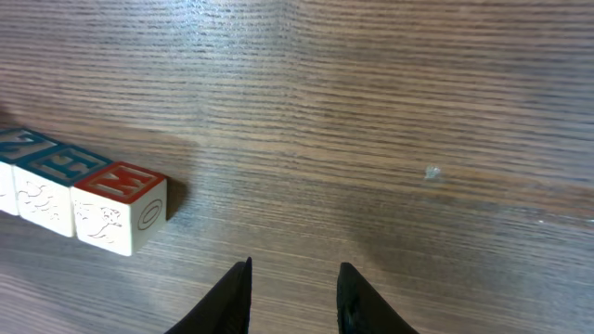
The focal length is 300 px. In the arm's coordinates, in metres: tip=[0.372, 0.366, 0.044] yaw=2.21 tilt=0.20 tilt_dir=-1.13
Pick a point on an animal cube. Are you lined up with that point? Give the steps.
Animal cube: pixel (121, 196)
Spot straight below the gripper: (316, 199)
Error right in the picture ≈ -0.084 m
Error up in the picture ≈ 0.005 m
Picture right, in the arm's axes = (cos(yaw), sin(yaw)) = (cos(2.21), sin(2.21)) = (-0.597, 0.803)
Picture up, in the arm's axes = (-sin(yaw), cos(yaw)) = (-0.803, -0.597)
Move = error right × picture right + error up × picture up = -0.084 × (-0.597, 0.803) + 0.005 × (-0.803, -0.597) = (0.046, -0.070) m
Goal = tip + move = (0.372, 0.366) + (0.046, -0.070) = (0.418, 0.296) m
Length of the move = √(0.046² + (-0.070)²) = 0.084 m
Lined up (within 0.02 m)? 0.084 ≥ 0.02, so no
